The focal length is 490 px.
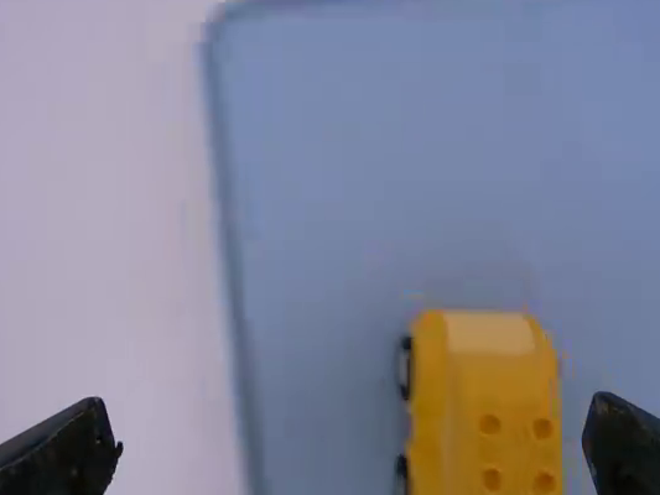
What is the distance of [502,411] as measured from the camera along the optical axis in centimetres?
15.9

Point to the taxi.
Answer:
[487, 427]

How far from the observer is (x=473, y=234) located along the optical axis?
0.23m

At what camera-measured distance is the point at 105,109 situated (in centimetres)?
25.7

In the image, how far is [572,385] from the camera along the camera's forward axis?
0.711 feet

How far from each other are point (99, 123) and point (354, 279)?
156 millimetres

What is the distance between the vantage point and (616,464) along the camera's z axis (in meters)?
0.08

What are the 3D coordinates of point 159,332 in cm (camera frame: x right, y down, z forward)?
(-8.0, 4.0, 22.9)

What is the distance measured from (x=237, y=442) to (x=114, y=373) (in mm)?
65

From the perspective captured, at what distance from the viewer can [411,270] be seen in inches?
9.06

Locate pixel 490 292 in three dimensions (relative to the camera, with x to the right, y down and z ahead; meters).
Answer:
(0.076, 0.021, 0.227)

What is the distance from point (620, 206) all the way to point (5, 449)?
0.844 feet

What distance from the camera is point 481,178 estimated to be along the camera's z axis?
240mm

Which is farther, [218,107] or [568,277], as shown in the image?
[218,107]

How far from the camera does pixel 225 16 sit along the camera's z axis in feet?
0.88

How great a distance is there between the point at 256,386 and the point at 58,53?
8.19 inches

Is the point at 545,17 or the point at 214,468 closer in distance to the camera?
the point at 214,468

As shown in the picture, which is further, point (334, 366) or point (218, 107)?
point (218, 107)
